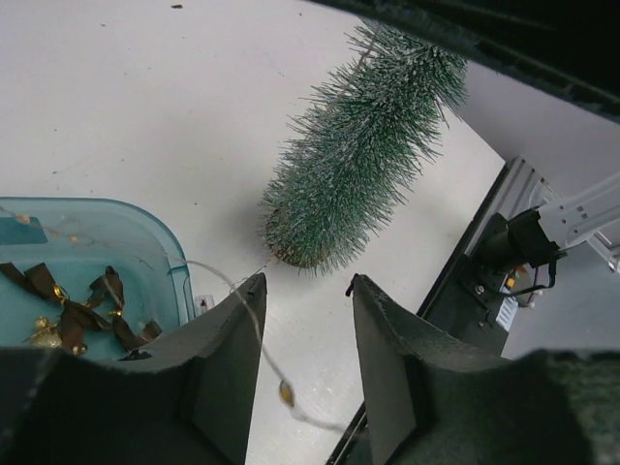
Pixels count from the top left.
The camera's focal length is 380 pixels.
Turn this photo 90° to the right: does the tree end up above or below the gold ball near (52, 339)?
below

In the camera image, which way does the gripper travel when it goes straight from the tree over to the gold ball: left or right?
left

